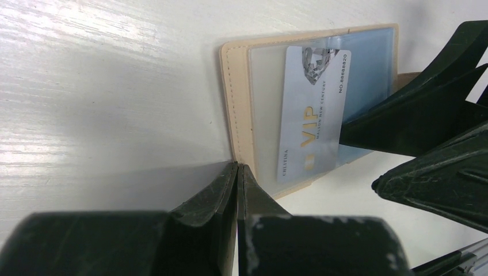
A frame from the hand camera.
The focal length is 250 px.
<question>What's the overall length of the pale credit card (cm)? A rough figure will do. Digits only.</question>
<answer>9</answer>
